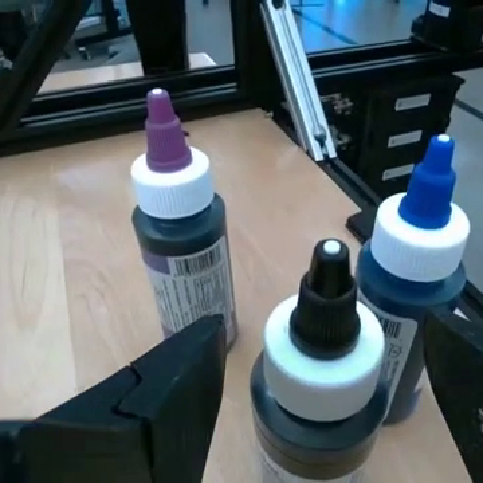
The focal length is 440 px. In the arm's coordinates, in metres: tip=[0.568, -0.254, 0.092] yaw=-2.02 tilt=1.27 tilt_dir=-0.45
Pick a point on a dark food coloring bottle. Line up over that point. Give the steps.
Dark food coloring bottle: pixel (177, 216)
Spot straight below the gripper: (308, 479)
Offset right in the image ≈ -0.045 m
Offset up in the image ≈ 0.047 m
Image right, in the arm's axes = (cos(yaw), sin(yaw)) = (cos(-2.02), sin(-2.02)) = (-0.434, -0.901)
Image up, in the arm's axes = (-sin(yaw), cos(yaw)) = (0.901, -0.434)
Move = offset right × image right + offset up × image up = -0.045 × (-0.434, -0.901) + 0.047 × (0.901, -0.434) = (0.062, 0.020) m
New position = tip + move = (0.568, -0.254) + (0.062, 0.020) = (0.630, -0.234) m
Length of the move = √(0.062² + 0.020²) = 0.065 m
Lined up to begin with (within 0.02 m)? 0.065 ≥ 0.02, so no
